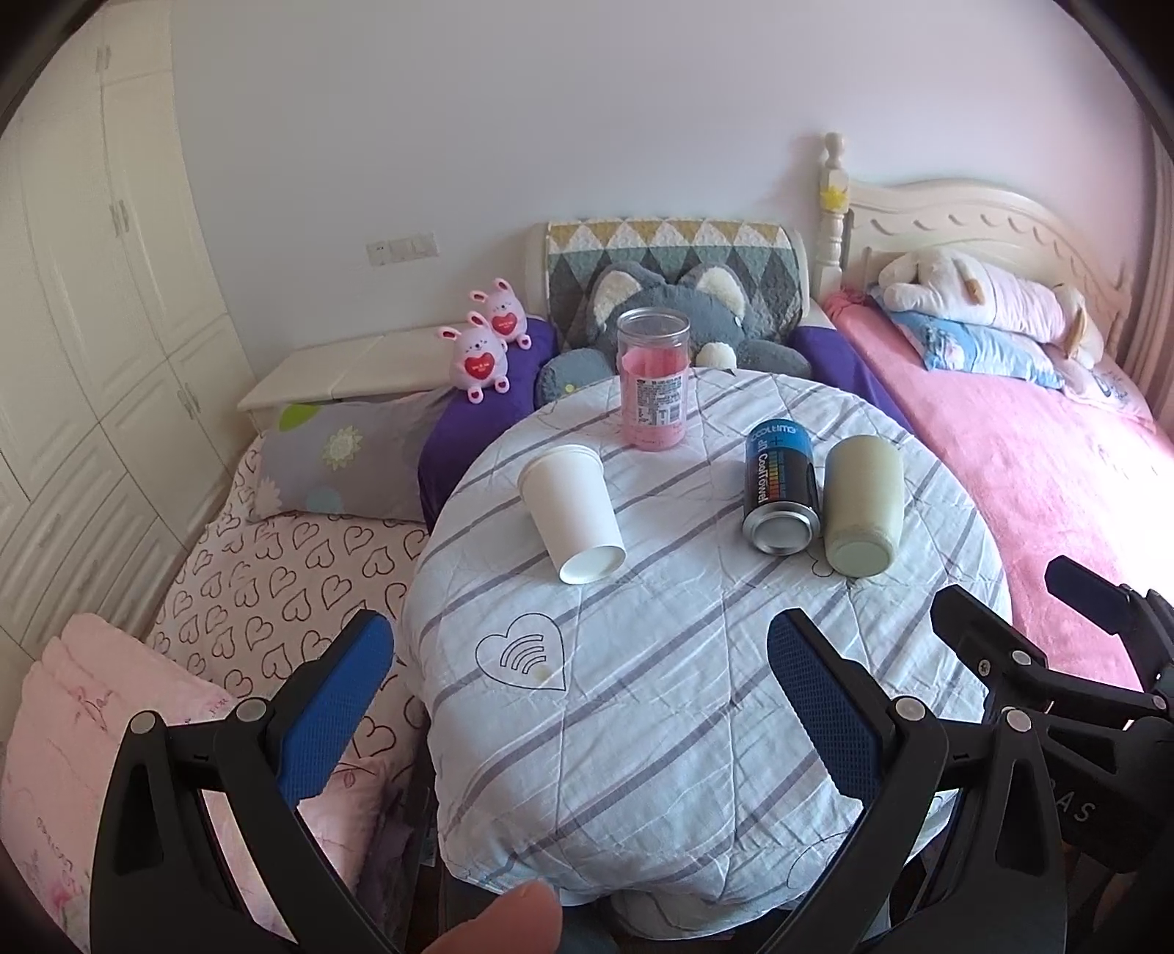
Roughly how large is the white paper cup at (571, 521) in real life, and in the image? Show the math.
Actual size ≈ 11.1 cm
Edge pixels: (552, 446), (588, 583)
Size in the image = √((588 − 552)² + (583 − 446)²) = 142 px
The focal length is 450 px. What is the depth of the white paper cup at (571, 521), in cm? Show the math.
Depth = focal length × actual size / size in the image = 450 × 11.1 / 142 = 35.2 cm
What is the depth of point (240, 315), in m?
1.46
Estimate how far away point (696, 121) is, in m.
0.92
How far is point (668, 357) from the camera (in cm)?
39.2
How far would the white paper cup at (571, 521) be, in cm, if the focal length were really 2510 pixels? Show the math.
Depth = focal length × actual size / size in the image = 2510 × 11.1 / 142 = 196.2 cm
